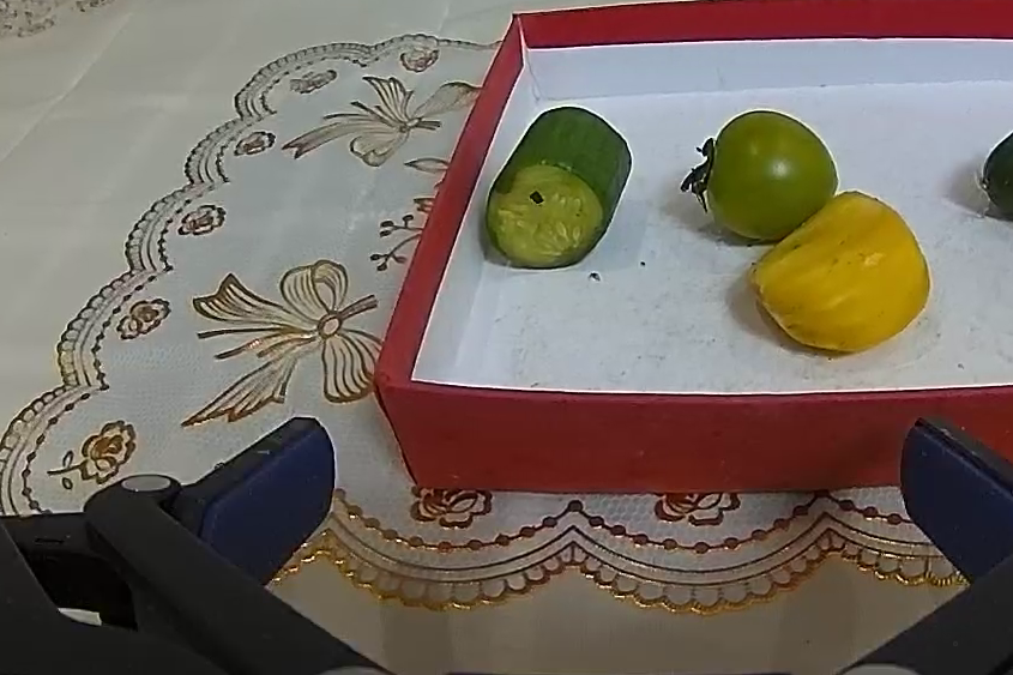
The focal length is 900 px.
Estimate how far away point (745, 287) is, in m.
0.232
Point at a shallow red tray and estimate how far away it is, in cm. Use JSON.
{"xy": [700, 443], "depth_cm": 16.7}
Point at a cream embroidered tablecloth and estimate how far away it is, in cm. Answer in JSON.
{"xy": [29, 206], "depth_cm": 30.2}
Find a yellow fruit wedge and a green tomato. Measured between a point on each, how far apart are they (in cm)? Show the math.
Yellow fruit wedge: pixel (840, 287), depth ≈ 19.8 cm
Green tomato: pixel (769, 176), depth ≈ 23.0 cm
Difference in the image plane ≈ 2.8 cm
Depth difference = 23.0 − 19.8 = 3.2 cm
Distance = √(difference in the image plane² + depth difference²) = √(2.8² + 3.2²) = 4.3 cm
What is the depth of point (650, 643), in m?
0.152
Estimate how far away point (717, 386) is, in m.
0.204
